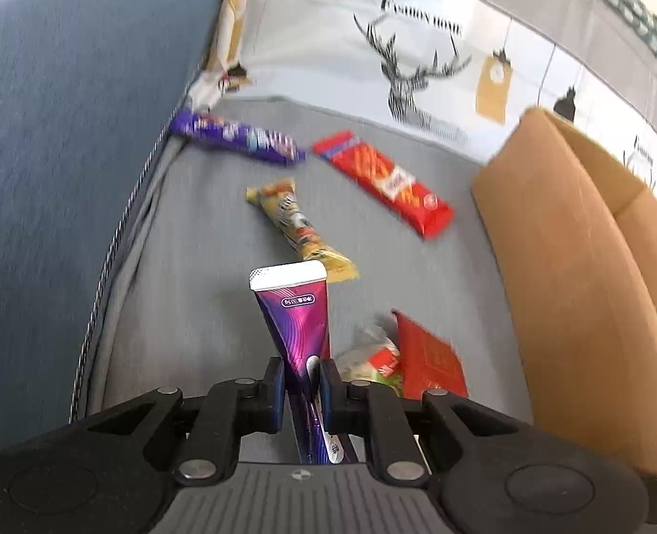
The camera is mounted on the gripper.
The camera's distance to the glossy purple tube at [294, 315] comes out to 149 mm.
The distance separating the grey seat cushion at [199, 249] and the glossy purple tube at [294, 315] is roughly 117 mm.
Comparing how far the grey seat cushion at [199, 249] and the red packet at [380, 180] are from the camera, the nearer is the grey seat cushion.
